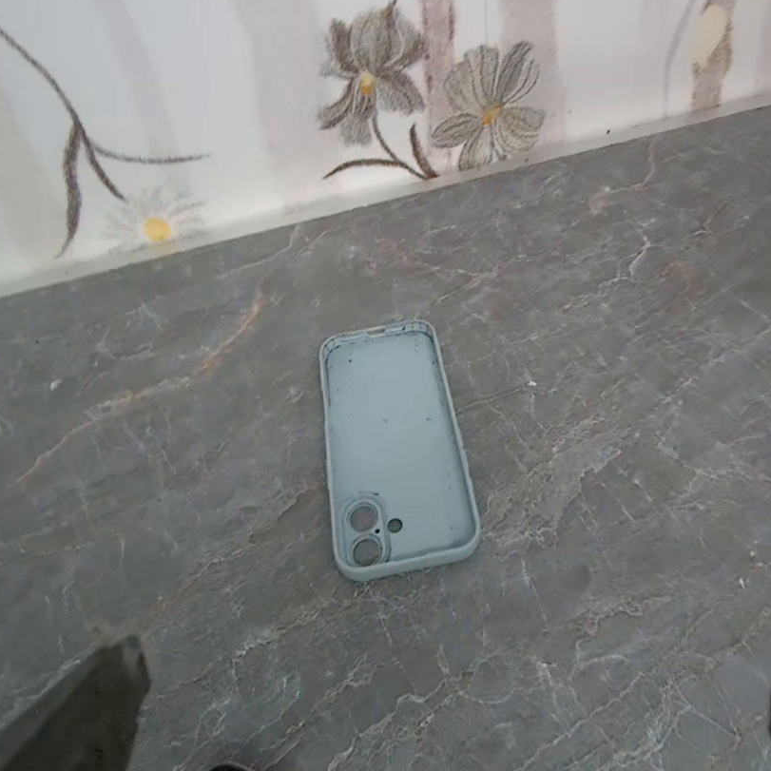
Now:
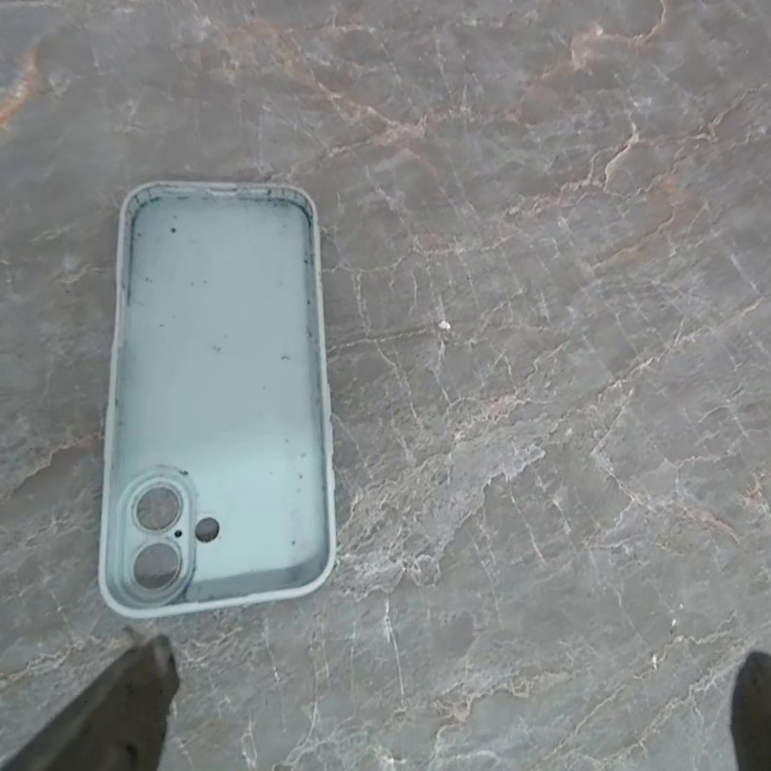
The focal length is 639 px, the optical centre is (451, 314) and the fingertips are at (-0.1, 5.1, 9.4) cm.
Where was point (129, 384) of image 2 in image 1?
[337, 448]
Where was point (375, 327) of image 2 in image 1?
[485, 393]
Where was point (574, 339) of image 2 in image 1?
[628, 376]
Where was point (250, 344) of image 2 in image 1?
[406, 415]
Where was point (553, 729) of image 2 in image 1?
[667, 637]
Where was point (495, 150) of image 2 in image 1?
[547, 274]
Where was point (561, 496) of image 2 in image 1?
[639, 477]
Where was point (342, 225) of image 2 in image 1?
[453, 338]
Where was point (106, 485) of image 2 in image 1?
[331, 506]
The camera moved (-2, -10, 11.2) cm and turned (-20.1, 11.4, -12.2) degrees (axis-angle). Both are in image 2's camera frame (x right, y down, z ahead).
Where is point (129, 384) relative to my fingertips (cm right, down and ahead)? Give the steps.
In image 1: (337, 448)
Lens distortion: small
Corrected for the turn = (337, 448) rotated by (20.1, -11.4, 12.2) degrees = (197, 180)
Shift in y = 180 − 384 = -204 px
Pixels from centre = 180 − 314 = -134 px
Depth = (focal length × move down − pixels from centre × move ahead) ÷ shift = (639 × (-10) − (-134) × 11.2) ÷ (-204) = (-6390 − (-1500.8)) ÷ (-204) = -4889.2 ÷ (-204) = 24.0 cm
Right of the camera = (x − centre x) × depth ÷ focal length = (129 − 451) × 24.0 ÷ 639 = -12.1 cm
Down from the camera = (y − centre y) × depth ÷ focal length = (384 − 314) × 24.0 ÷ 639 = 2.6 cm
Offset = (right, down, depth) − fingertips = (-12.1, 2.6, 24.0) − (-0.1, 5.1, 9.4) = (-12.0, -2.5, 14.6) cm
Would the fingertips close on that exact spot? no
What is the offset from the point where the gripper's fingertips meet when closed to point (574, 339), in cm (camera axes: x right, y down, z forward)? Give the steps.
In image 1: (628, 376)
Lens distortion: small
Corrected for the turn = (628, 376) rotated by (20.1, -11.4, 12.2) degrees = (506, 173)
Shift in y = 173 − 339 = -166 px
Pixels from centre = 173 − 314 = -141 px
Depth = (focal length × move down − pixels from centre × move ahead) ÷ shift = (639 × (-10) − (-141) × 11.2) ÷ (-166) = (-6390 − (-1579.2)) ÷ (-166) = -4810.8 ÷ (-166) = 29.0 cm
Right of the camera = (x − centre x) × depth ÷ focal length = (574 − 451) × 29.0 ÷ 639 = 5.6 cm
Down from the camera = (y − centre y) × depth ÷ focal length = (339 − 314) × 29.0 ÷ 639 = 1.1 cm
Offset = (right, down, depth) − fingertips = (5.6, 1.1, 29.0) − (-0.1, 5.1, 9.4) = (5.7, -4.0, 19.6) cm
Would the fingertips close on that exact spot? no
